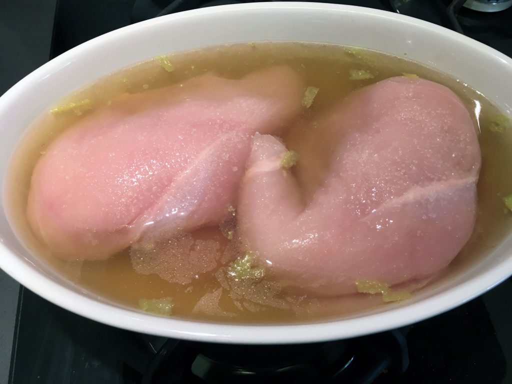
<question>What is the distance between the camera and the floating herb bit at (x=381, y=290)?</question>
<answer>Around 27.9 centimeters.</answer>
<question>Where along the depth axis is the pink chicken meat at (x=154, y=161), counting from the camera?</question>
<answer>29.7 centimeters.</answer>
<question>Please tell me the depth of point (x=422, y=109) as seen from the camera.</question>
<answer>I'd estimate 31.3 centimeters.</answer>
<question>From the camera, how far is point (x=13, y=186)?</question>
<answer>30.9 centimeters, roughly.</answer>
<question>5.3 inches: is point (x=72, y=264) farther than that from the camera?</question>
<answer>Yep</answer>
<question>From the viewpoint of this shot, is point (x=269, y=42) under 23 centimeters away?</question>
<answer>Nope</answer>
